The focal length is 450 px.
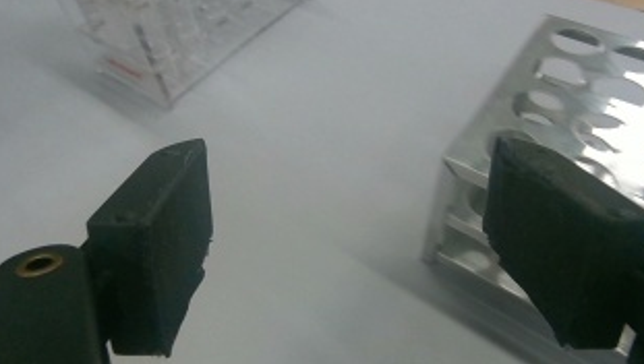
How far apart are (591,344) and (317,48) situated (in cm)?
26.8

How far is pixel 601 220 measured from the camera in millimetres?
71

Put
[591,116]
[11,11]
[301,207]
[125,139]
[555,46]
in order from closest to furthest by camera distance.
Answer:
[591,116] → [555,46] → [301,207] → [125,139] → [11,11]

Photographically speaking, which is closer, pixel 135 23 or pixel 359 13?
pixel 135 23

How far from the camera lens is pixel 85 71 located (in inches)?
12.23

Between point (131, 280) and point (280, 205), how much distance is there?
0.533 feet

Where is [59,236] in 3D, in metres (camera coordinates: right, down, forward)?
(-0.135, 0.028, 0.228)

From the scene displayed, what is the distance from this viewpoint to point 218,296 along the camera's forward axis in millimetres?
204

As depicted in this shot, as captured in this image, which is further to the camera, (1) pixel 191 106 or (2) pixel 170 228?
(1) pixel 191 106

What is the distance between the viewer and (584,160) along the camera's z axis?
0.483 ft

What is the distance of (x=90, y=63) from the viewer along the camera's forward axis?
0.316 m

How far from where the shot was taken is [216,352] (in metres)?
0.189

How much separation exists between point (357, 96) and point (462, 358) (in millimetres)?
162

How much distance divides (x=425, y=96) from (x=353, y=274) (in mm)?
128

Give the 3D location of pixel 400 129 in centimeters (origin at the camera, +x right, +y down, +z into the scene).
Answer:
(4.5, -3.1, 26.2)

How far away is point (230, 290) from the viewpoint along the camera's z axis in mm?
206

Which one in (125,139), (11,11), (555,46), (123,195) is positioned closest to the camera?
(123,195)

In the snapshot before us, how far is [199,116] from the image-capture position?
0.276 metres

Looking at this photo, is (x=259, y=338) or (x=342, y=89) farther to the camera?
(x=342, y=89)

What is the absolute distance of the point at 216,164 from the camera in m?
0.252

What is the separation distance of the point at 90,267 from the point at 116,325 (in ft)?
0.038

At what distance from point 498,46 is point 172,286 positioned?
28.9cm

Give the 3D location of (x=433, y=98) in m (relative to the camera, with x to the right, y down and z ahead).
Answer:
(0.068, -0.051, 0.276)
